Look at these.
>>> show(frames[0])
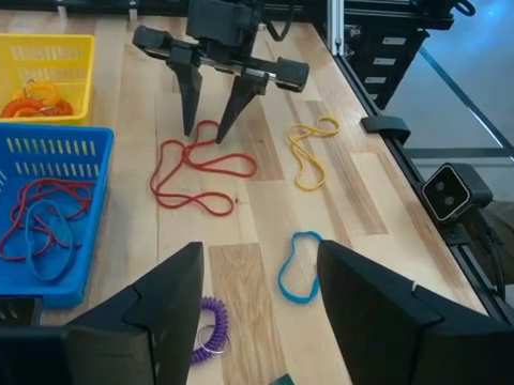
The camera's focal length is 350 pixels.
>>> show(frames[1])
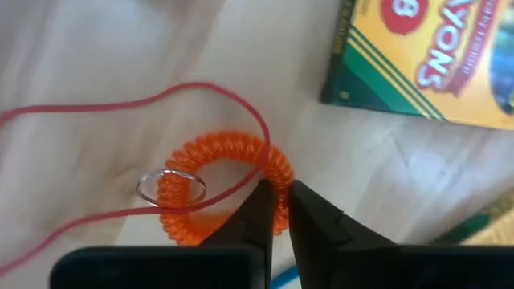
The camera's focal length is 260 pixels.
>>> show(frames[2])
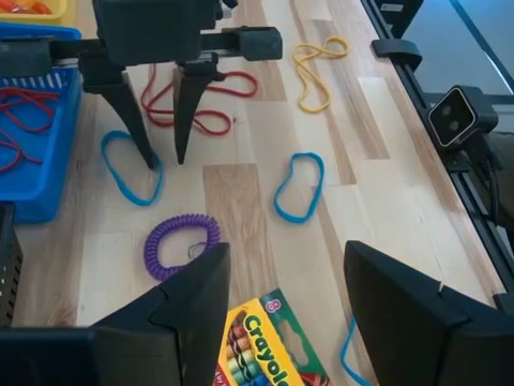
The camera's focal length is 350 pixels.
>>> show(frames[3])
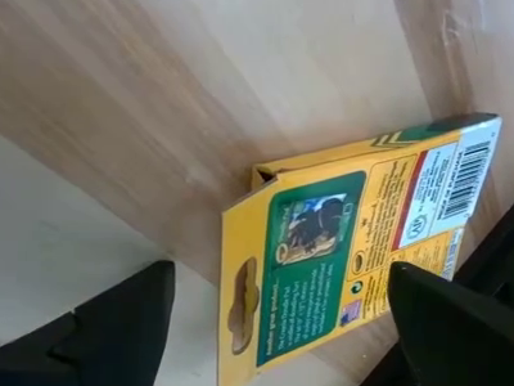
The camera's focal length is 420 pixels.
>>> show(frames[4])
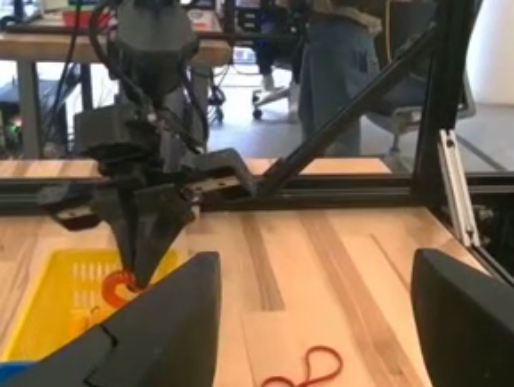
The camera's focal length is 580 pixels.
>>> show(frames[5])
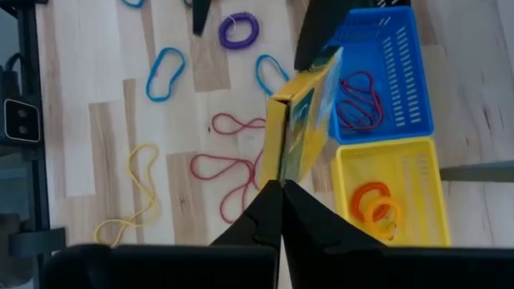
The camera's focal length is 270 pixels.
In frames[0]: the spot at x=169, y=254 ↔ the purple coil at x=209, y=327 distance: 2.8 in
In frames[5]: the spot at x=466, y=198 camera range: 14.1 in
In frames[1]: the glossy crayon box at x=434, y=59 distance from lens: 3.5 in
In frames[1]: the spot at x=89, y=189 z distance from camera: 3.6 in
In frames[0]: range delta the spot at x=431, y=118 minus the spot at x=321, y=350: 68.7 in
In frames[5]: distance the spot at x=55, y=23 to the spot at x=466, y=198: 22.8 in
